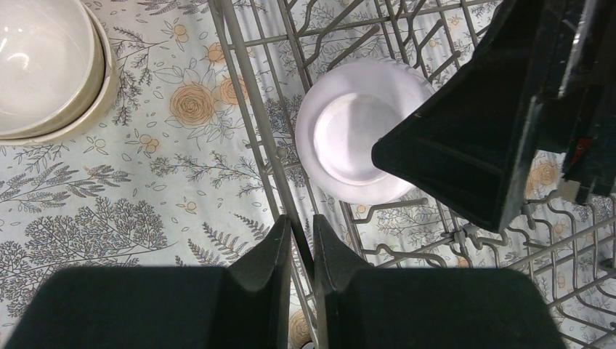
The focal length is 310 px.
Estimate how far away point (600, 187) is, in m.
0.116
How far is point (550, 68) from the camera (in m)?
0.089
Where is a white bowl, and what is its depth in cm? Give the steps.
Pixel: (368, 94)
Edges: (344, 201), (375, 60)
Size in the image = √((375 - 344)² + (201 - 60)²) = 144 px
Actual size ≈ 9.3 cm
Depth = focal length × actual size / size in the image = 310 × 9.3 / 144 = 20.0 cm
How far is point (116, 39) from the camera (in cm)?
27.7
